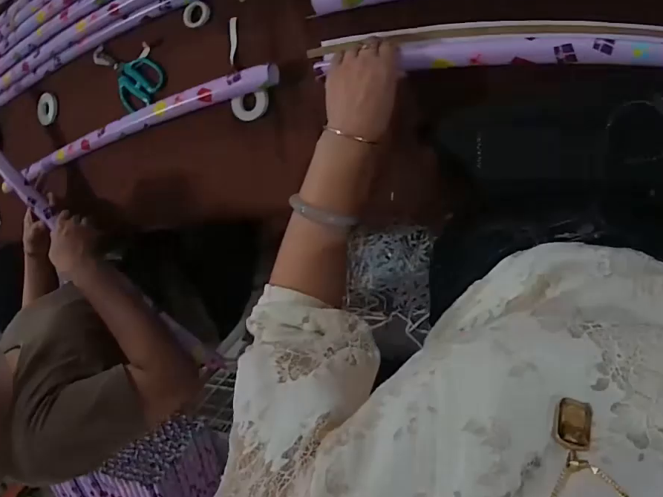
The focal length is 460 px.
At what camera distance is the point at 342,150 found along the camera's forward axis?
40.9cm

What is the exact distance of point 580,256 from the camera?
30.2cm

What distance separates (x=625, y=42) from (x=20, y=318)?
0.939 m

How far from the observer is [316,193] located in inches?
15.92

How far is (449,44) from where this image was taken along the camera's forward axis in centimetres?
42.5

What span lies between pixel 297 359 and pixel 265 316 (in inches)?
2.73

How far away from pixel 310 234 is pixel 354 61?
17.5cm

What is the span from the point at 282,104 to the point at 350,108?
16.2 cm

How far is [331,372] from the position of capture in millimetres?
281

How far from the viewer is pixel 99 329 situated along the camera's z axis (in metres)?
0.632

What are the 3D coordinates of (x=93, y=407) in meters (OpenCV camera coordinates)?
(-0.362, 0.215, 0.575)

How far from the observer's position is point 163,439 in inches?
50.78

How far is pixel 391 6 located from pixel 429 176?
7.98 inches

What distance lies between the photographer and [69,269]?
627 mm

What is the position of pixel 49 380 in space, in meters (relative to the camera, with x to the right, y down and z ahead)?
(-0.431, 0.175, 0.564)

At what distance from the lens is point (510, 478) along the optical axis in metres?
0.157

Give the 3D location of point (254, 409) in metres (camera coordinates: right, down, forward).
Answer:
(-0.055, 0.106, 0.291)
